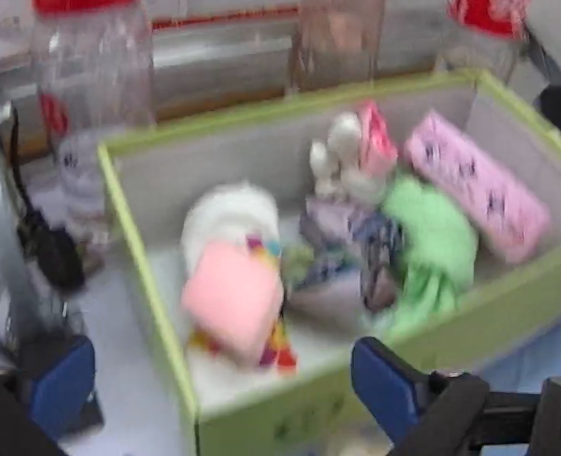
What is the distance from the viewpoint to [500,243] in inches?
11.69

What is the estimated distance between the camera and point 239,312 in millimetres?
231

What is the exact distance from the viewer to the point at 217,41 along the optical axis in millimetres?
338

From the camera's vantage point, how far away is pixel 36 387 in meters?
0.096

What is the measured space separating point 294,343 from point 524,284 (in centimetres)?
12.7

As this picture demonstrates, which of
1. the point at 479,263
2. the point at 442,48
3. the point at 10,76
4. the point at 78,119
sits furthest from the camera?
the point at 442,48

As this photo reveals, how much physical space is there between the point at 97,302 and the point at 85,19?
16.2 cm

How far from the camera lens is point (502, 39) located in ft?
1.160

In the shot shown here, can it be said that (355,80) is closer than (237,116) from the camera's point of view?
No

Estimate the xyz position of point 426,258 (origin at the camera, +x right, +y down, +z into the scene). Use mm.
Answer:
(86, 18, 299)

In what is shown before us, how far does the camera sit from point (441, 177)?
0.311m

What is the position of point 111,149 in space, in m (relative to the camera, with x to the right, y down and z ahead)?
(-0.087, -0.041, 0.260)

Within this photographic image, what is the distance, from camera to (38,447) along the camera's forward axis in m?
0.068

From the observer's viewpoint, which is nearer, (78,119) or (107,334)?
(78,119)

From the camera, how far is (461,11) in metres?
0.350

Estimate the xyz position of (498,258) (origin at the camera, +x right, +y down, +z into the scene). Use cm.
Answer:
(13.8, 1.9, 30.9)

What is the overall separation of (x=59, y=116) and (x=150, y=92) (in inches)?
2.02

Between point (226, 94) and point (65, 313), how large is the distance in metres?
0.190

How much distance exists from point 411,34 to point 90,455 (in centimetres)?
37.9

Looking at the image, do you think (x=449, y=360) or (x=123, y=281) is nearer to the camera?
(x=449, y=360)

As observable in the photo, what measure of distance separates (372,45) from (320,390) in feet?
0.761

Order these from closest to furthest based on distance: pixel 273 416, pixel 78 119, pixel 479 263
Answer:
pixel 273 416
pixel 78 119
pixel 479 263

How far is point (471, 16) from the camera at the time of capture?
1.139 feet
